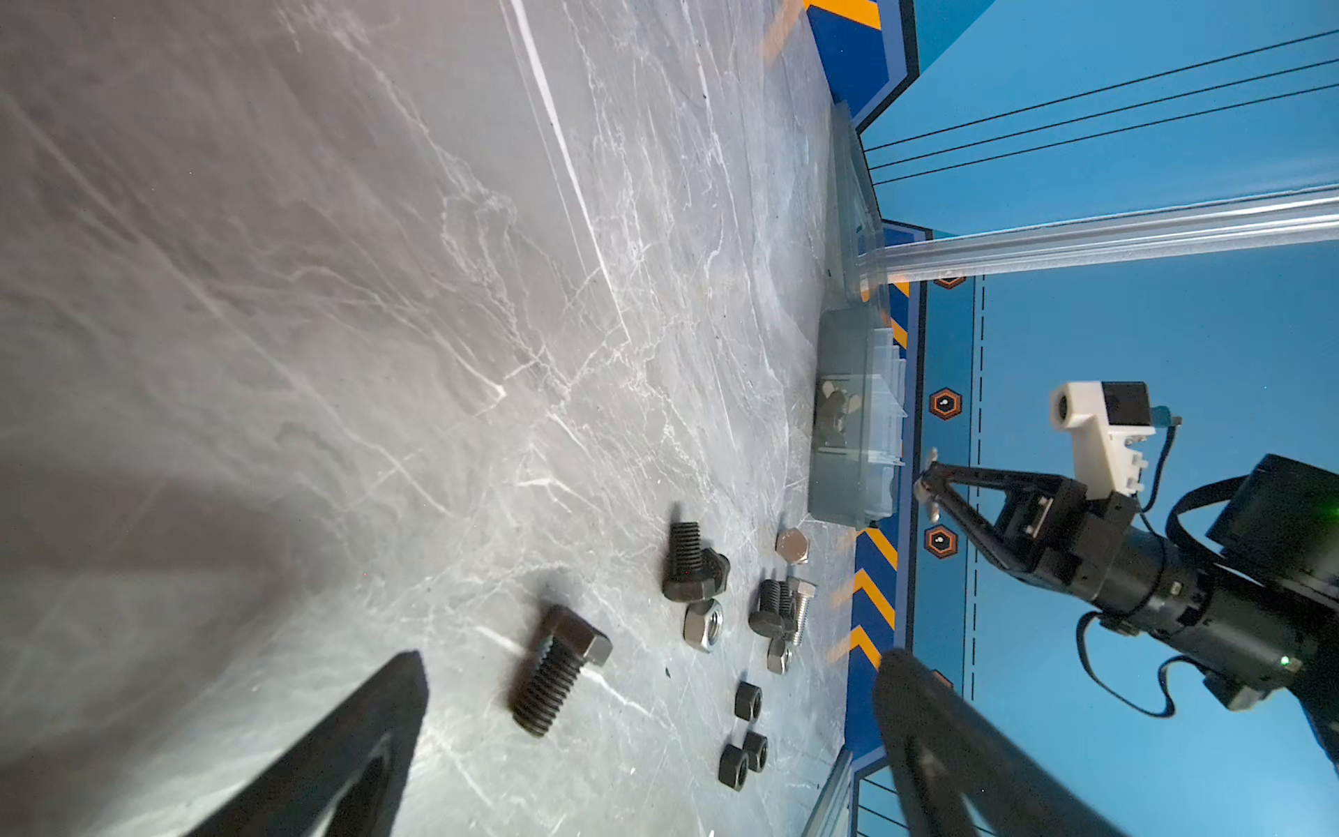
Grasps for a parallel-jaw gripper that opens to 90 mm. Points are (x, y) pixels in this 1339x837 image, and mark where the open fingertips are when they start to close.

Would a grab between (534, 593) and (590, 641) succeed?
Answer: Yes

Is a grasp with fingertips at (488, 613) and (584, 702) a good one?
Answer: Yes

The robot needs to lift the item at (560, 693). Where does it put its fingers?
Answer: [[492, 646], [593, 670]]

